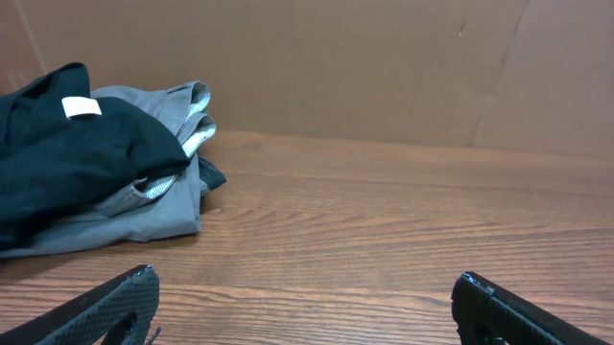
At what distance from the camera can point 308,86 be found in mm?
572

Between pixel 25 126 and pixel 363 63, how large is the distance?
1.571 feet

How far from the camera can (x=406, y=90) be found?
0.581 m

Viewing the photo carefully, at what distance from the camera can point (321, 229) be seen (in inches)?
14.86

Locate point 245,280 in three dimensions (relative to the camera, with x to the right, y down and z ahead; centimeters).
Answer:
(-6.1, 10.4, 30.1)

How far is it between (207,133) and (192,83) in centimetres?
7.7

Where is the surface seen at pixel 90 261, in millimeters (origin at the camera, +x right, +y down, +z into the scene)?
(-215, 87, 305)

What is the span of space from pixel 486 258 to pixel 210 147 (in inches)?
17.43

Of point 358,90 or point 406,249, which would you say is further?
point 358,90

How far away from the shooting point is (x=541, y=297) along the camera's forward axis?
1.031 feet

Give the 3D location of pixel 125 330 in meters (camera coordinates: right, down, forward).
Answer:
(-0.049, 0.042, 0.082)

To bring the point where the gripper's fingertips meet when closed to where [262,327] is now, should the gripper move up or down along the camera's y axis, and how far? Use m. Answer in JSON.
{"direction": "down", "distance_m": 0.096}

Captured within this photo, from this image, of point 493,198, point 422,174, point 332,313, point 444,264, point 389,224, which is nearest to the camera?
point 332,313

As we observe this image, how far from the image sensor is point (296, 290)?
0.296 m

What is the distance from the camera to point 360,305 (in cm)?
28.8

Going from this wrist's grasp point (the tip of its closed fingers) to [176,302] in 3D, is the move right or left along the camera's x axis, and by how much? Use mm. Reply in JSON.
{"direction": "left", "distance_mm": 116}

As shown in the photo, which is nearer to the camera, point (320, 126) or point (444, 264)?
point (444, 264)

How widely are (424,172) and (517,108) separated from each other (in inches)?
10.33

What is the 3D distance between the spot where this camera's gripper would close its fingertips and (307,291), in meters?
0.216

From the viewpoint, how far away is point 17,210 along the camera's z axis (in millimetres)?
254

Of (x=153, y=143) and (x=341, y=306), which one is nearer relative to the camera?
(x=341, y=306)

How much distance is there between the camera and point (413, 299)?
0.298 meters

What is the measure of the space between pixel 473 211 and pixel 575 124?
1.299 ft

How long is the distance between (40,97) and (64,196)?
17.8 centimetres

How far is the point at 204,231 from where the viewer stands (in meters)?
0.355

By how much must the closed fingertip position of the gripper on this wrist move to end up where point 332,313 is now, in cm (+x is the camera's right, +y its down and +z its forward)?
(2.2, 9.2, 18.3)

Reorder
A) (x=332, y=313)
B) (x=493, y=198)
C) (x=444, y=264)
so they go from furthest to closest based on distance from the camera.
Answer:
1. (x=493, y=198)
2. (x=444, y=264)
3. (x=332, y=313)
